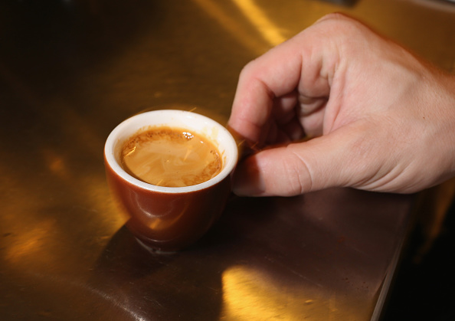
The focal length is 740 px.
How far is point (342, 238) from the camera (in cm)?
39.7
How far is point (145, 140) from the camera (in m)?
0.38
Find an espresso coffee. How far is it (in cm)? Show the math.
Location: (171, 157)
Edge pixels: (121, 152), (221, 162)
Apparent size = sqrt((221 - 121)^2 + (162 - 152)^2) = 100 px
Real size ≈ 5.1 cm
Depth = focal length * real size / apparent size = 740 * 5.1 / 100 = 37.7 cm
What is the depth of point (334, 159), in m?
0.38
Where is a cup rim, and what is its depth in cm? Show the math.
Location: (164, 189)
Edge pixels: (104, 149), (237, 154)
Apparent size = sqrt((237 - 104)^2 + (154 - 149)^2) = 133 px
Real size ≈ 6.5 cm
Depth = focal length * real size / apparent size = 740 * 6.5 / 133 = 36.2 cm
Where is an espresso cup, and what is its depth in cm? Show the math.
Location: (170, 203)
Edge pixels: (164, 250), (175, 109)
Apparent size = sqrt((175 - 164)^2 + (250 - 109)^2) = 141 px
Real size ≈ 6.8 cm
Depth = focal length * real size / apparent size = 740 * 6.8 / 141 = 35.7 cm
